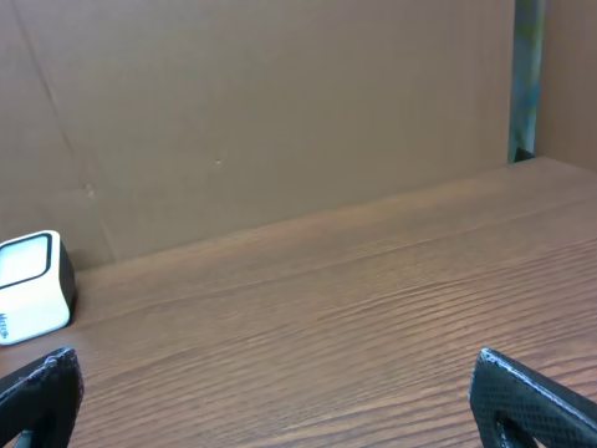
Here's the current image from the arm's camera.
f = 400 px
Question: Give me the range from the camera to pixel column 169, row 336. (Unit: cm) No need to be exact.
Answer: Around 42 cm

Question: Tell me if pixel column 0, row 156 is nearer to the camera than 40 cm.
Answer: No

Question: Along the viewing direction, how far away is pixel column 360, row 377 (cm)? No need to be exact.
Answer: Around 33 cm

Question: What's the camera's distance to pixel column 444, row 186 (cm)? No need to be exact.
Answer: Around 65 cm

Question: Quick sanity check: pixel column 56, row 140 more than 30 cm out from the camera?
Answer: Yes

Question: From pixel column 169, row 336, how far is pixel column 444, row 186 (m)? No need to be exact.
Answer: Around 0.47 m

